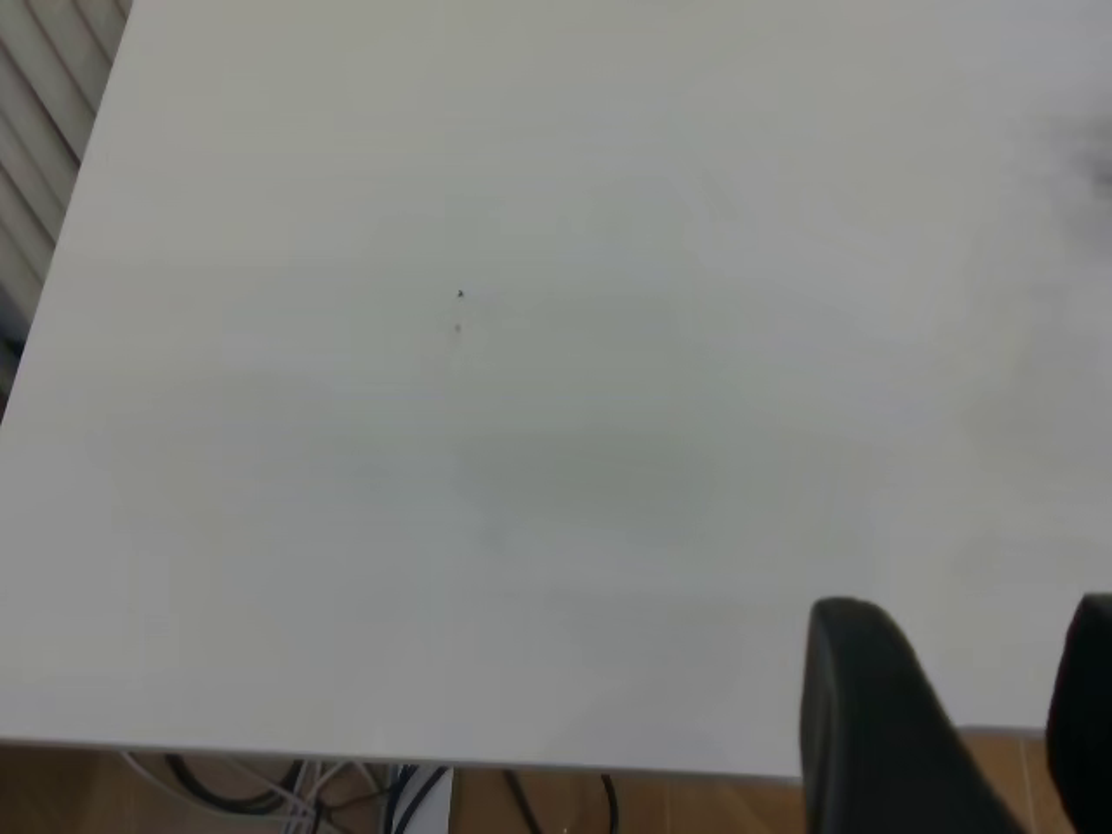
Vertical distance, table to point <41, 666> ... 0.00 metres
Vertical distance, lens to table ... 0.46 metres
